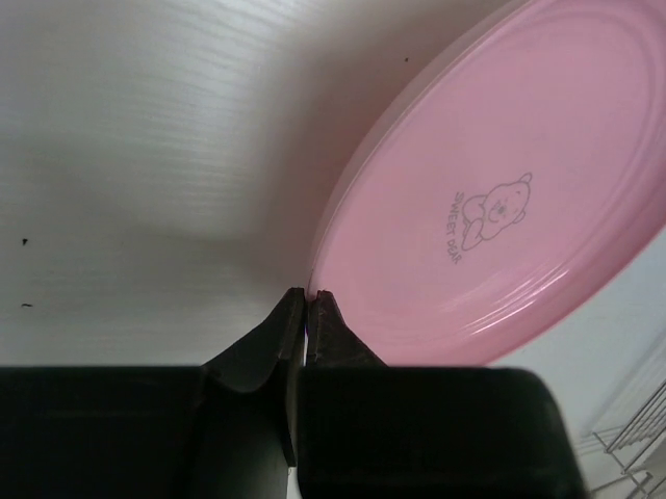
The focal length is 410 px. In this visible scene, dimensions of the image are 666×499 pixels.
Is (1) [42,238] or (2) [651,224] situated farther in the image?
(2) [651,224]

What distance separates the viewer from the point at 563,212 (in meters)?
0.201

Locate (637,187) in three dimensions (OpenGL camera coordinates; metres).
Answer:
(0.151, 0.032, -0.195)

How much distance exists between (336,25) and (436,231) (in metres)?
0.089

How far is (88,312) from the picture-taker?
15.7cm

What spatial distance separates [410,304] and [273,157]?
3.87 inches

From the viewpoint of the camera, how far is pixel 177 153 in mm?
140

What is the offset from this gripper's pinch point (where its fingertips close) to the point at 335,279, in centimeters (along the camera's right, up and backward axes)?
(0.9, 0.7, -0.7)

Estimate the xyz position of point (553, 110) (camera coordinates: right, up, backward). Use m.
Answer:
(0.087, 0.055, -0.155)

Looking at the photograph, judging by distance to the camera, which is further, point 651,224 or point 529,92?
point 651,224

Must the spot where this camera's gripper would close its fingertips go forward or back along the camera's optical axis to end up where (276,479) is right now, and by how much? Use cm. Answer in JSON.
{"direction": "back", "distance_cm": 7.4}

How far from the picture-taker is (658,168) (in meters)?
0.187

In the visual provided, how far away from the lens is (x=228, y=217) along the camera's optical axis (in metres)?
0.161

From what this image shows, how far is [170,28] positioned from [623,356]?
51.6 centimetres

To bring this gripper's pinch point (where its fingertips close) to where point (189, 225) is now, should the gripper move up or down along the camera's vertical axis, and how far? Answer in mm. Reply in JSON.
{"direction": "up", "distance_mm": 28}

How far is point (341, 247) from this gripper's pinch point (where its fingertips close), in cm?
2.2

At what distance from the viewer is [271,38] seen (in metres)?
0.133

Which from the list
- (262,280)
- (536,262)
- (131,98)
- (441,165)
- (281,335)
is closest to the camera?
(281,335)

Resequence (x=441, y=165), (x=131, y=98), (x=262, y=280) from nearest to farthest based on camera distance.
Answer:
(x=131, y=98), (x=441, y=165), (x=262, y=280)

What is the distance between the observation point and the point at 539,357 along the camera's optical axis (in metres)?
0.348

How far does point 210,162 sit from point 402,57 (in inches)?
3.26

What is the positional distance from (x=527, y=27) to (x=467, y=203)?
0.068 metres

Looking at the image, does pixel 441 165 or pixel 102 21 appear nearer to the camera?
pixel 102 21

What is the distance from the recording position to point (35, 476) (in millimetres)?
29

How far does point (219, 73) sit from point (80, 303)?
0.099 meters

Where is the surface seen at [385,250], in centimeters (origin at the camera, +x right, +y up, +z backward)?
(2.5, 0.1, -16.7)

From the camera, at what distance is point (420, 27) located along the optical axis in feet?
0.501
